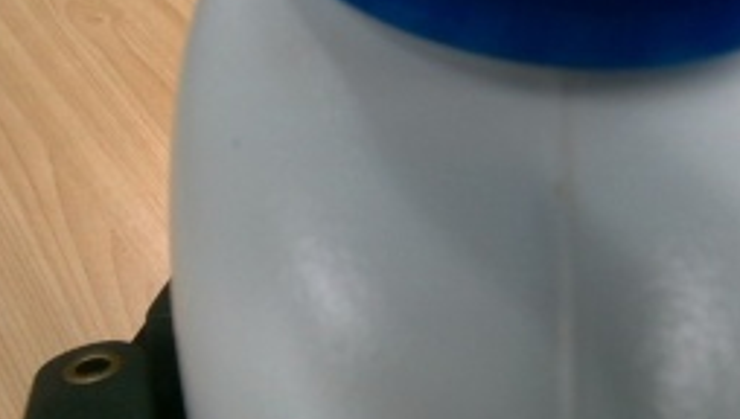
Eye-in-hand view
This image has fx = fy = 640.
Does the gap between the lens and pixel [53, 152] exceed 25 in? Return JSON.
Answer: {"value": false}
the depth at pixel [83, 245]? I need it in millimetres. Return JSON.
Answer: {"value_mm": 276}
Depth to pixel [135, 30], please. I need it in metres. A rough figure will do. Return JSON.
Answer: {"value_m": 0.35}
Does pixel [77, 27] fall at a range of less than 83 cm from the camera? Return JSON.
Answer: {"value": true}
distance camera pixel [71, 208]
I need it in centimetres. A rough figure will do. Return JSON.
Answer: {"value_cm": 29}
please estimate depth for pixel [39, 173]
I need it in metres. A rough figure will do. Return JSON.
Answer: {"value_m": 0.30}
